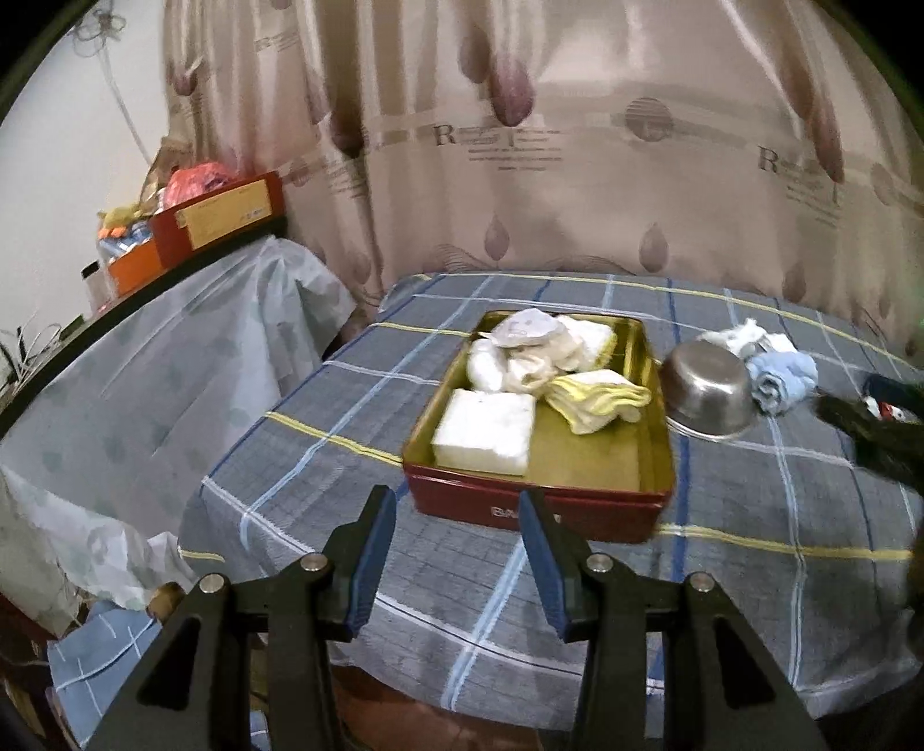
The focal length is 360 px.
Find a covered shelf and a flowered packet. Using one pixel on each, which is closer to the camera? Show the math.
Covered shelf: pixel (173, 358), depth ≈ 55.5 cm
Flowered packet: pixel (528, 329), depth ≈ 30.0 cm
Depths: 30.0 < 55.5
Answer: flowered packet
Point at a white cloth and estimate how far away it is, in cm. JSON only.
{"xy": [745, 338], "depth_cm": 29.7}
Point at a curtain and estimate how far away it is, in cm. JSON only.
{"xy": [577, 144], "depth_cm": 43.3}
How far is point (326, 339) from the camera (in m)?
0.93
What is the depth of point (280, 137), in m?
0.62
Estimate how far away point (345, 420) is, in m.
0.34
